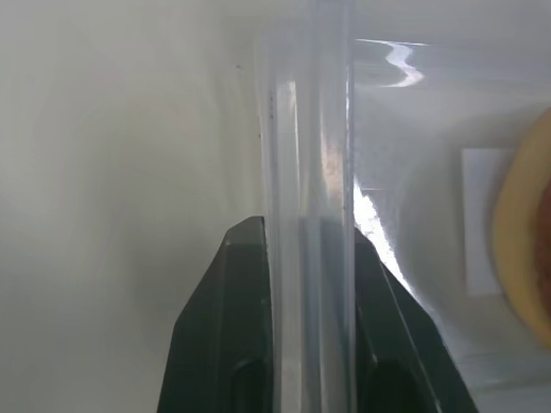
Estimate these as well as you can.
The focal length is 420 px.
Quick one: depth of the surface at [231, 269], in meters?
0.072 m.
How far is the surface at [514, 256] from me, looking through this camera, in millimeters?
130 mm.
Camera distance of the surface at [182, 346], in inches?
2.4 in.
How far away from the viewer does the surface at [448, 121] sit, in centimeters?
14.4 cm.
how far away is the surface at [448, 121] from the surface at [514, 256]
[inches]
1.9 in.
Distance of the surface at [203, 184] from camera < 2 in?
No.
